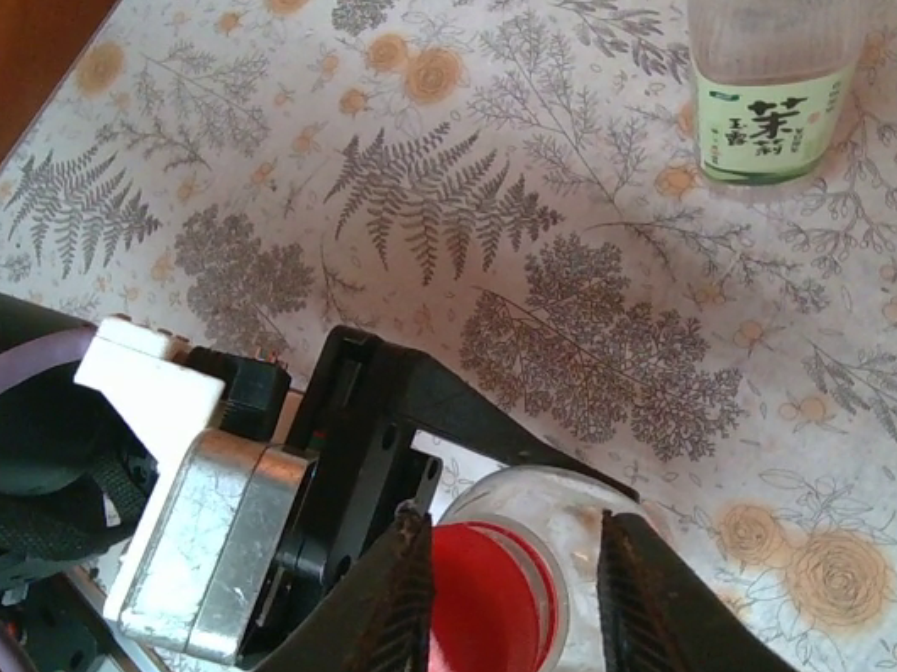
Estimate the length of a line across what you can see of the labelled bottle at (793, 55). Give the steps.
True size ≈ 5.6 cm
Endpoints: (693, 55), (858, 55)
Size in pixels = 858 − 693 = 165 px
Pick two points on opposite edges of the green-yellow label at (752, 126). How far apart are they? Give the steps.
True size ≈ 5.4 cm
Endpoints: (698, 129), (835, 123)
Size in pixels = √((835 − 698)² + (129 − 123)²) = 137 px
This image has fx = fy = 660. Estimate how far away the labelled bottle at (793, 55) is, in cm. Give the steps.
Distance from the camera = focal length × true size ÷ size in pixels = 660 × 5.6 ÷ 165 = 22.4 cm
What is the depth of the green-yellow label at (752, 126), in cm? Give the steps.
Distance from the camera = focal length × true size ÷ size in pixels = 660 × 5.4 ÷ 137 = 26.0 cm
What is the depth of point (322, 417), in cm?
19.2
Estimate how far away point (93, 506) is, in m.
0.20
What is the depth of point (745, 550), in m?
0.31
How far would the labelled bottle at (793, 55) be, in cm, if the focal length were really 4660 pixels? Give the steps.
Distance from the camera = focal length × true size ÷ size in pixels = 4660 × 5.6 ÷ 165 = 158.2 cm
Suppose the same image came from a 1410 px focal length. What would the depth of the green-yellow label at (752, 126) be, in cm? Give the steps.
Distance from the camera = focal length × true size ÷ size in pixels = 1410 × 5.4 ÷ 137 = 55.6 cm
